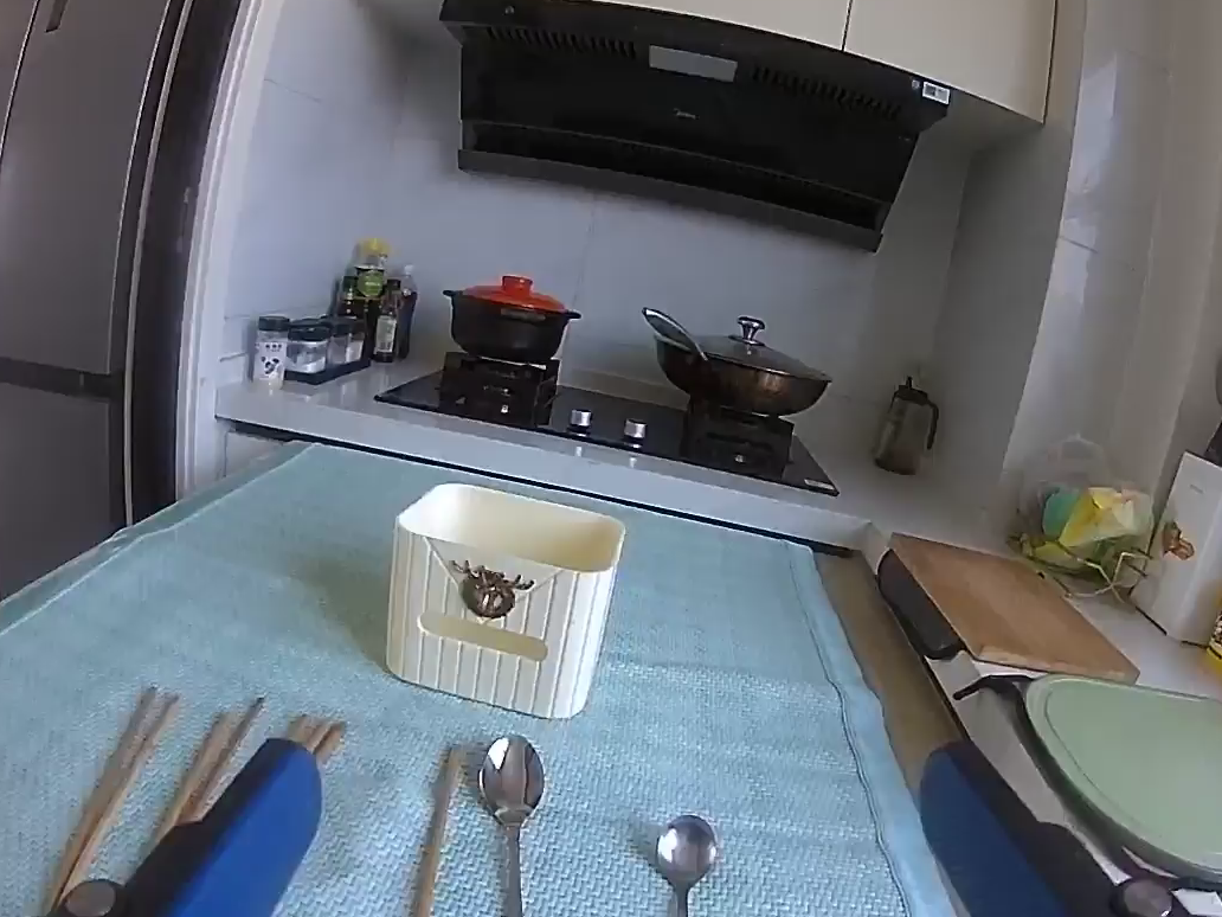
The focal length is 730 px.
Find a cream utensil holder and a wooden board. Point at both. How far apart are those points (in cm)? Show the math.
Cream utensil holder: at (500, 582), depth: about 49.4 cm
Wooden board: at (1014, 619), depth: about 68.3 cm
Difference across the image: about 50.3 cm
Depth difference = 68.3 - 49.4 = 18.9 cm
Distance = sqrt(difference across the image^2 + depth difference^2) = sqrt(50.3^2 + 18.9^2) = 53.7 cm
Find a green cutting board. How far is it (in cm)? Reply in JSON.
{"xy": [1171, 769], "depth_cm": 44.4}
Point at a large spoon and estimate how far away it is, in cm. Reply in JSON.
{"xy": [513, 769], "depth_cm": 44.1}
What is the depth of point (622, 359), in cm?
153.8
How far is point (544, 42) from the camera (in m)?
1.099
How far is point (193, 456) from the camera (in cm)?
100.4
